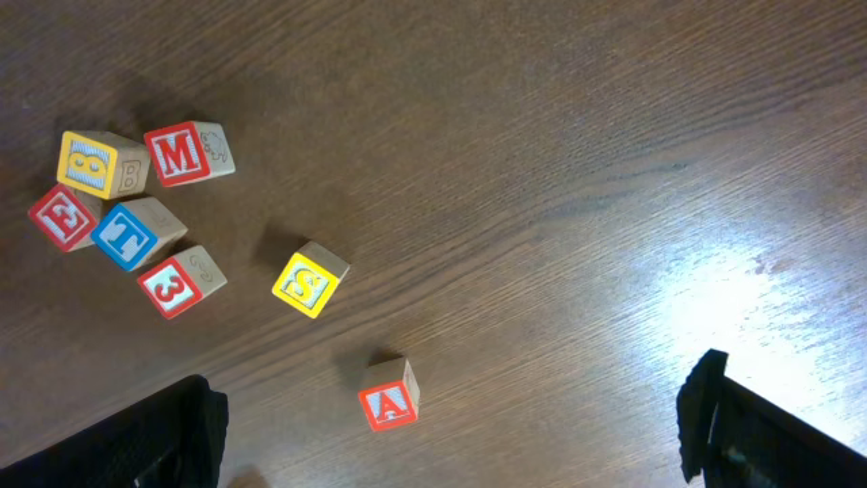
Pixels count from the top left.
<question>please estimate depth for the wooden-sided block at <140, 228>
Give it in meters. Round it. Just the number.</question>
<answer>0.25</answer>
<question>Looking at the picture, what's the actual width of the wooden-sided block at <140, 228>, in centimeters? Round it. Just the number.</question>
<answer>4</answer>
